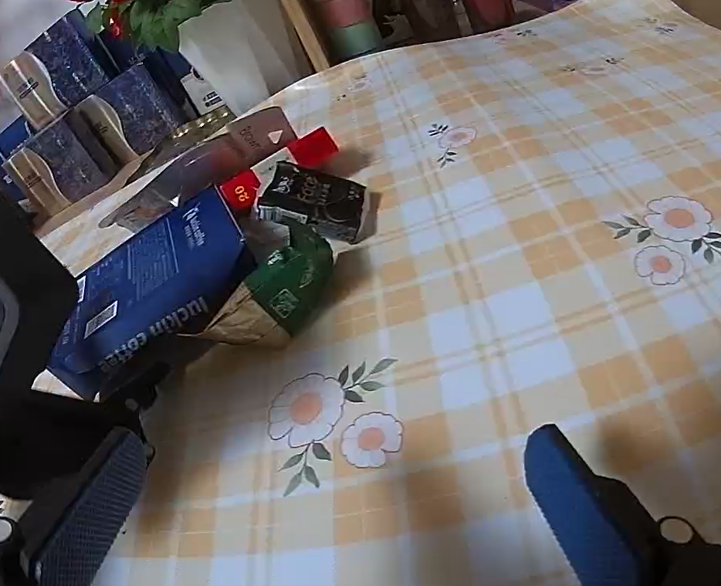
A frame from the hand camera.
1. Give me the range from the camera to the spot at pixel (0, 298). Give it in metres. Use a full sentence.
The distance between the lens and the spot at pixel (0, 298) is 0.121 meters.
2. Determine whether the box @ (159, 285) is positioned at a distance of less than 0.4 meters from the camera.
yes
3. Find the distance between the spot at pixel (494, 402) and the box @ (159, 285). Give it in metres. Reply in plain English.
Straight-line distance, the spot at pixel (494, 402) to the box @ (159, 285): 0.195 meters.
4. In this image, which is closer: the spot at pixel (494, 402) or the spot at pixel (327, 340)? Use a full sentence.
The nearer to the camera, of the spot at pixel (494, 402) and the spot at pixel (327, 340), is the spot at pixel (494, 402).
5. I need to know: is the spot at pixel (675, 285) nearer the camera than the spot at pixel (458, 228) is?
yes
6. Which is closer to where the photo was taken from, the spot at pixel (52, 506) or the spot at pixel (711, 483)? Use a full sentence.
Of the spot at pixel (52, 506) and the spot at pixel (711, 483), the shallower in depth is the spot at pixel (52, 506).
